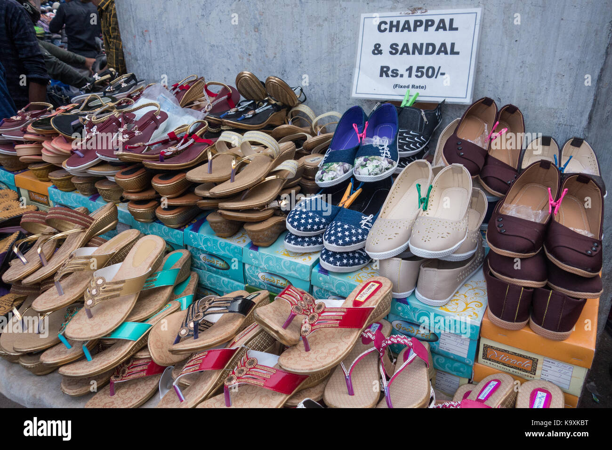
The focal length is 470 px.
| the teal shoe box at pixel [216, 250] real width | 14.7 cm |
| distance camera to the stacked shoe box at pixel [543, 352] | 69.4 cm |
| the cork sole sandal at pixel [261, 384] grasp width | 8.4 cm |
| the brown leather shoe at pixel [577, 228] grip opening | 8.4 cm |
| the teal shoe box at pixel [216, 250] distance from viewpoint | 96.8 cm |
